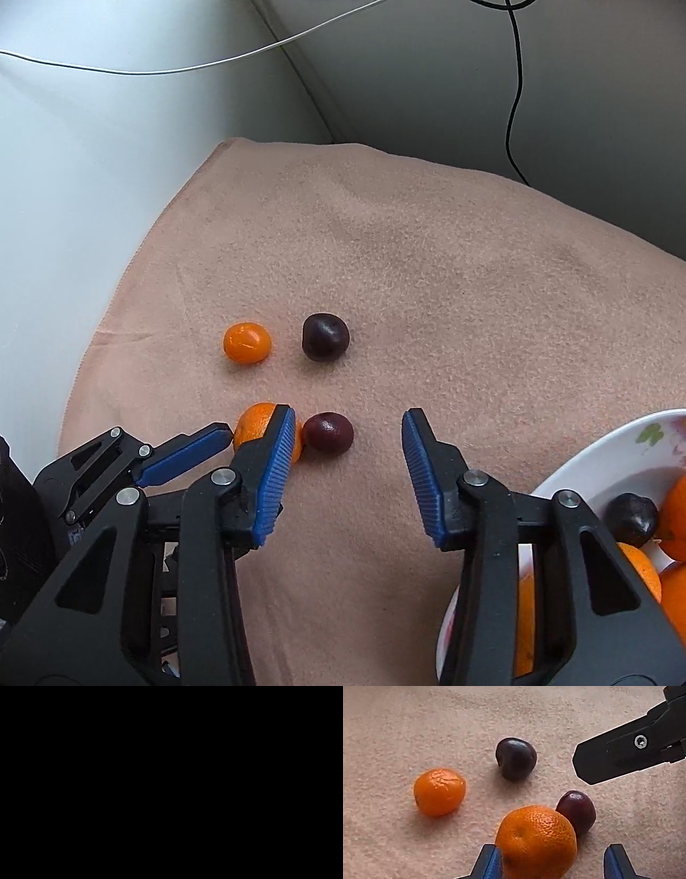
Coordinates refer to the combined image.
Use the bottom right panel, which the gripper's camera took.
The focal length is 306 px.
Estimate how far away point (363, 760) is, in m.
0.17
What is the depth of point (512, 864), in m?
0.12
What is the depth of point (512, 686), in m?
0.24
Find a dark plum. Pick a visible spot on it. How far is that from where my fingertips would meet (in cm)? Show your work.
Where the fingertips would meet: at (552, 853), depth ≈ 13.1 cm
Dark plum: at (576, 812), depth ≈ 15.2 cm
Forward = object depth - fingertip depth = 15.2 - 13.1 = 2.1 cm
Right of the fingertips ≈ 1.2 cm
Down from the fingertips ≈ -1.5 cm
Total distance = sqrt(forward^2 + right^2 + down^2) = sqrt(2.1^2 + 1.2^2 + (-1.5)^2) = 2.8 cm
